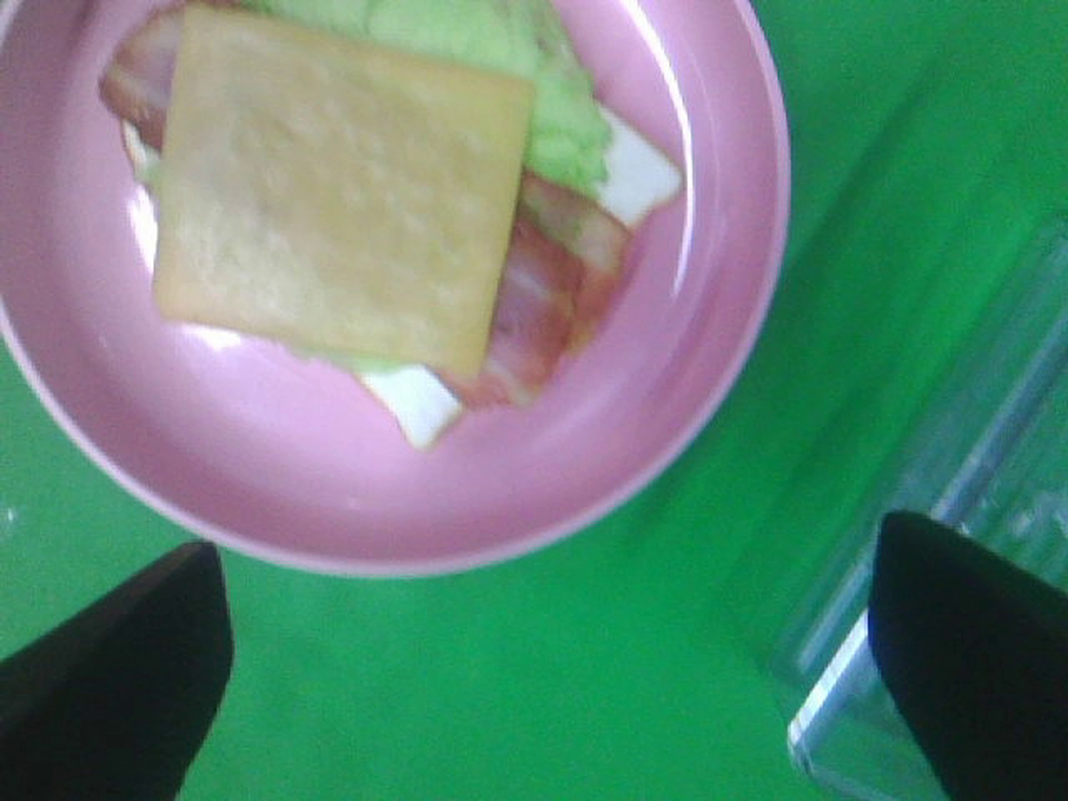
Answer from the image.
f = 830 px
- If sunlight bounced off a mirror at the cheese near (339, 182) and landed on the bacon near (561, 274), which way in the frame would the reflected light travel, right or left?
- right
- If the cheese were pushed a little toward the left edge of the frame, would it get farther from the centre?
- yes
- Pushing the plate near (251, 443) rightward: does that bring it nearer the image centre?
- yes
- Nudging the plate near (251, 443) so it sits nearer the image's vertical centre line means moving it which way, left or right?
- right
